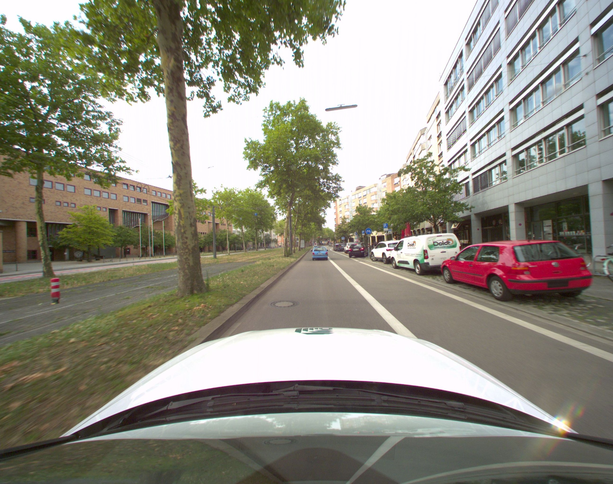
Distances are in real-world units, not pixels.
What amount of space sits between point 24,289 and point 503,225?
33818 millimetres

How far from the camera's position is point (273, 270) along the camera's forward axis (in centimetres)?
1225

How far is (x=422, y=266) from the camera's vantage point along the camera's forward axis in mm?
10091

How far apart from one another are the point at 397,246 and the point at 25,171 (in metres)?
19.9

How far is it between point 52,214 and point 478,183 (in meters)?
71.7

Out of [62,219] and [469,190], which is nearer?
[469,190]

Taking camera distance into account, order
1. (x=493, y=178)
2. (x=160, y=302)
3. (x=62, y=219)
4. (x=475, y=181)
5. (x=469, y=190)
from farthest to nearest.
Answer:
(x=62, y=219) → (x=469, y=190) → (x=475, y=181) → (x=493, y=178) → (x=160, y=302)

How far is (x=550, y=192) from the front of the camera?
1305 cm

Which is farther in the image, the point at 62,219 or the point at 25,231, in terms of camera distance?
the point at 62,219

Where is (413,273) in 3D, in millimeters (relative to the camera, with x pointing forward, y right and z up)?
(11035, 4949, -1556)

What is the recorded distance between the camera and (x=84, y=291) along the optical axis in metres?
9.72

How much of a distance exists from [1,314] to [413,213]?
24254mm

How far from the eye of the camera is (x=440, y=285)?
26.0 feet

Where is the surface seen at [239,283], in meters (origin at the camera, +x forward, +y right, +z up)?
(7.86, -2.44, -1.45)

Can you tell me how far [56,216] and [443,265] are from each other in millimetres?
68220

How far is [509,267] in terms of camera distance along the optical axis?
542cm

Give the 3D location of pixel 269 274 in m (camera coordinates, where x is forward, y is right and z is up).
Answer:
(10.57, -1.91, -1.52)

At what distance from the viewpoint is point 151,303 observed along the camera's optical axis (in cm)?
535

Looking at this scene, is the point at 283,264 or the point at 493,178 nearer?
the point at 283,264

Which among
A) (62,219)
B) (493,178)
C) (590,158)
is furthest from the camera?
(62,219)

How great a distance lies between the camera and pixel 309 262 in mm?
20162

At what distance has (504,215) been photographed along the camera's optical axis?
71.5ft

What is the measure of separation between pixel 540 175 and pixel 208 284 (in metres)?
18.8
